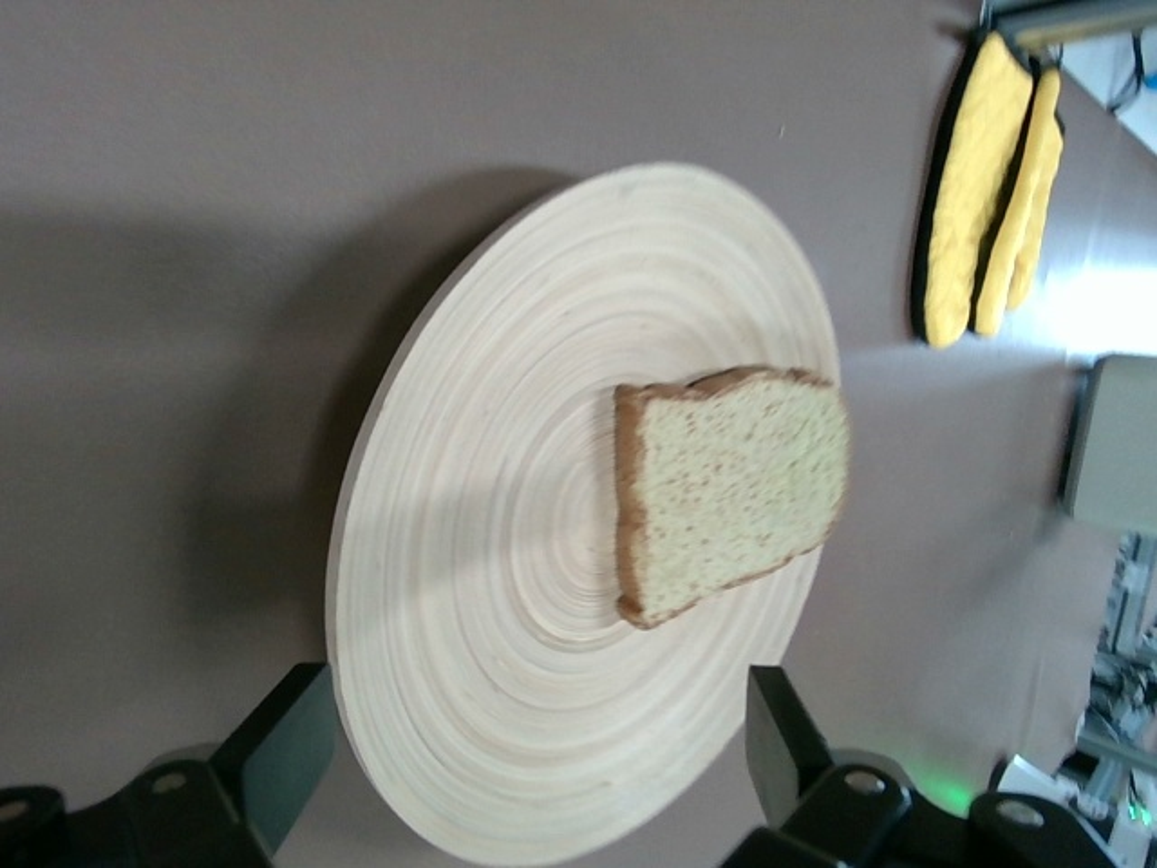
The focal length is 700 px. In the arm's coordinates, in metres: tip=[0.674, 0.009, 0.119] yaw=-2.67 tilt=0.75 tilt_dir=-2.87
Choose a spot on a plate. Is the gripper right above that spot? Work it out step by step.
Plate: pixel (525, 724)
Where the gripper would land: (370, 593)
Error right in the image ≈ 0.072 m
Error up in the image ≈ -0.092 m
Image right, in the arm's axes = (cos(yaw), sin(yaw)) = (cos(-2.67), sin(-2.67)) = (-0.891, -0.454)
Image up, in the arm's axes = (-sin(yaw), cos(yaw)) = (0.454, -0.891)
Move = error right * image right + error up * image up = 0.072 * (-0.891, -0.454) + (-0.092) * (0.454, -0.891) = (-0.106, 0.049) m
New position = tip + move = (0.674, 0.009) + (-0.106, 0.049) = (0.568, 0.058) m
Length of the move = sqrt((-0.106)^2 + 0.049^2) = 0.117 m
Lined up (within 0.02 m)? 0.117 >= 0.02, so no
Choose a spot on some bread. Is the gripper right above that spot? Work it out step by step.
Bread: pixel (729, 460)
Where the gripper would land: (370, 593)
Error right in the image ≈ 0.187 m
Error up in the image ≈ 0.011 m
Image right, in the arm's axes = (cos(yaw), sin(yaw)) = (cos(-2.67), sin(-2.67)) = (-0.891, -0.454)
Image up, in the arm's axes = (-sin(yaw), cos(yaw)) = (0.454, -0.891)
Move = error right * image right + error up * image up = 0.187 * (-0.891, -0.454) + 0.011 * (0.454, -0.891) = (-0.162, -0.095) m
New position = tip + move = (0.674, 0.009) + (-0.162, -0.095) = (0.512, -0.086) m
Length of the move = sqrt((-0.162)^2 + (-0.095)^2) = 0.188 m
Lined up (within 0.02 m)? 0.188 >= 0.02, so no
